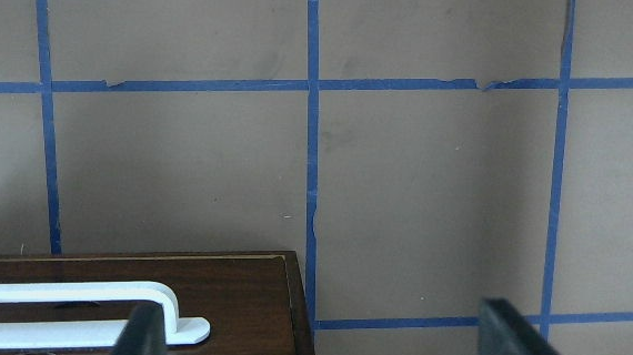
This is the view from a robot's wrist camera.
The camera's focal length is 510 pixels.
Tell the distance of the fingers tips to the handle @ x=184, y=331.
about 0.206 m
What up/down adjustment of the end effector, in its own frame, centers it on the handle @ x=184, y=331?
down 0.093 m
